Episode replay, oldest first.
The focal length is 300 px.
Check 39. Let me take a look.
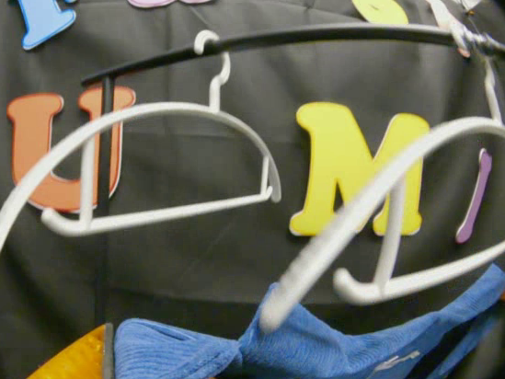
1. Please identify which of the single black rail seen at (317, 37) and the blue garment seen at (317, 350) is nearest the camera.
the blue garment
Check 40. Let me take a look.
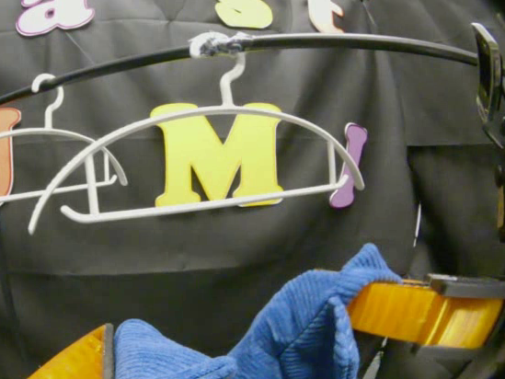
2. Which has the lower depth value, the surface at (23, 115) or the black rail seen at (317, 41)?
the black rail seen at (317, 41)
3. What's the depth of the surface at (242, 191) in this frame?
roughly 27.4 inches
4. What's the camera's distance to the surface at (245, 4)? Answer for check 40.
roughly 27.2 inches
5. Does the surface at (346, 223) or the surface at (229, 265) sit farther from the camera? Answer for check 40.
the surface at (346, 223)
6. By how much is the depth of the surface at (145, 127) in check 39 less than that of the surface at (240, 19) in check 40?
7.2 inches
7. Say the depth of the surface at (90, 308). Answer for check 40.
roughly 22.4 inches
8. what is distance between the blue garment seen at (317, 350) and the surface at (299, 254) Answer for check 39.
roughly 17.3 inches
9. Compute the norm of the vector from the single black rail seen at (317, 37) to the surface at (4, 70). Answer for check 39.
roughly 25.0 inches
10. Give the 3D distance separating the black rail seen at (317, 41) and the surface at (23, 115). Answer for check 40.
roughly 24.3 inches
